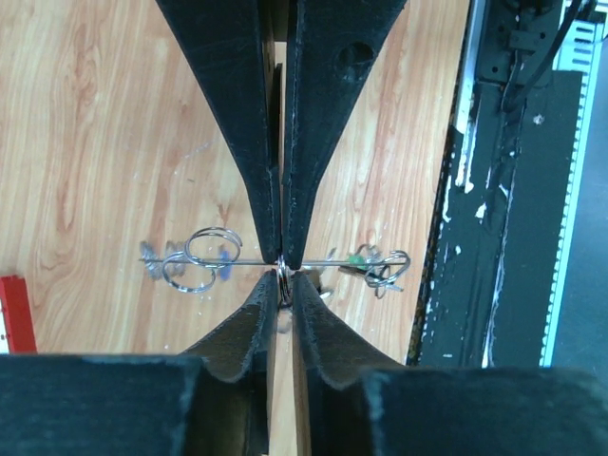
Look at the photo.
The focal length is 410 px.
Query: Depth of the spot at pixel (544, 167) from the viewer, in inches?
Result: Maybe 16.2 in.
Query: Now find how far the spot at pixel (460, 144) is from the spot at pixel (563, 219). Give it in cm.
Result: Just about 12.6 cm.
